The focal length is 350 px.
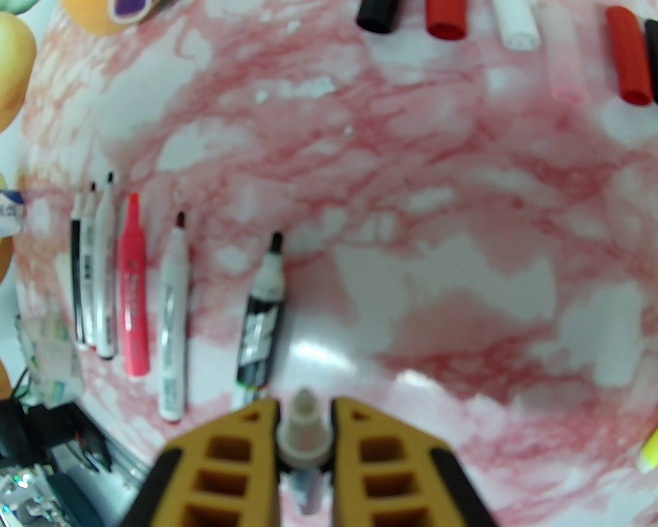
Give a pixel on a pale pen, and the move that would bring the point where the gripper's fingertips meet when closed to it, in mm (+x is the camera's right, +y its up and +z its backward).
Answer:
(303, 438), offset (-3, 8, 24)

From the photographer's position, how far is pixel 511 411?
101 millimetres

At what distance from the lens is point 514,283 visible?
101 millimetres

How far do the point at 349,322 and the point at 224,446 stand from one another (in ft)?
0.241

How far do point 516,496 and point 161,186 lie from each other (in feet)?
0.800

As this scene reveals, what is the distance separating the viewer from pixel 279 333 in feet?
0.479

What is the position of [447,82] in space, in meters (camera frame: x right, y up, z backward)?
(0.050, 0.059, -0.105)

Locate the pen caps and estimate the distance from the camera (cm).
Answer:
[448,18], 8.8 cm

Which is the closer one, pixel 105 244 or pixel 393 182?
pixel 393 182

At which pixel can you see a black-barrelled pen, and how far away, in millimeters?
[261, 315], 134 millimeters

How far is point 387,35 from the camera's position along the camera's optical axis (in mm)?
112

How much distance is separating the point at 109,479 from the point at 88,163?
0.398 m

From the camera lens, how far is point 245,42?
144mm

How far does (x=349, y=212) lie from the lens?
0.128m

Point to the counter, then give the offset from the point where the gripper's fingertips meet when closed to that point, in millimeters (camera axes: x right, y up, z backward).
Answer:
(463, 231), offset (50, 54, -18)

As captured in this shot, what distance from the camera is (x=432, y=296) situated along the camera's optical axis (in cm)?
11.5

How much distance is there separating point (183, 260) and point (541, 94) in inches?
6.74

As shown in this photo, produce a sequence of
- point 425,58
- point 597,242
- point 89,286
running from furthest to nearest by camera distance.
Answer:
point 89,286, point 425,58, point 597,242

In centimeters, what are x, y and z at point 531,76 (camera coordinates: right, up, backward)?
(7.9, 6.0, -8.9)

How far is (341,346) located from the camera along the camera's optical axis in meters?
0.134

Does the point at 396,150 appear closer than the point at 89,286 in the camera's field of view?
Yes
